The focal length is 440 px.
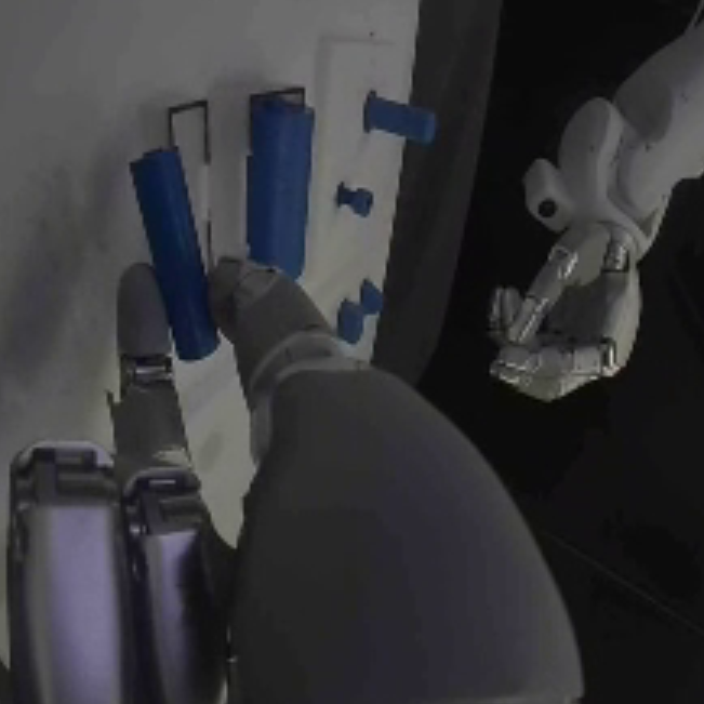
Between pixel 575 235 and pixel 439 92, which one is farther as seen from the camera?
pixel 439 92

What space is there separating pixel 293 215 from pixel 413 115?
0.120 meters

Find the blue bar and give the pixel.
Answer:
[176,254]

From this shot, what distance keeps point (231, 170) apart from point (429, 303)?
55.7cm

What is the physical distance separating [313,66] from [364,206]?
7.1 cm

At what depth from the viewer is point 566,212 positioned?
38.9 centimetres

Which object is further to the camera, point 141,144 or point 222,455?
point 222,455

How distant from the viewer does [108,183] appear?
121 mm

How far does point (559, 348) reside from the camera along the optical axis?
0.347m

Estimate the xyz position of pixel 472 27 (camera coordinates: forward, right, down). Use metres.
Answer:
(0.482, 0.159, -0.310)

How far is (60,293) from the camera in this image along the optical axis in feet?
0.373

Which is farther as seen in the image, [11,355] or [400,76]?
[400,76]

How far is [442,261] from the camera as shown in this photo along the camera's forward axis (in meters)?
0.688

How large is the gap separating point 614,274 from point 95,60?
0.394m

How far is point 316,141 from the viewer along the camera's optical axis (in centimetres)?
22.4

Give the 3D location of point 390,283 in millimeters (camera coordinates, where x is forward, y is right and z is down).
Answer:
(445, 40, -55)

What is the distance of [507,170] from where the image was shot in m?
0.851

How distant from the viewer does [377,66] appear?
0.262 meters
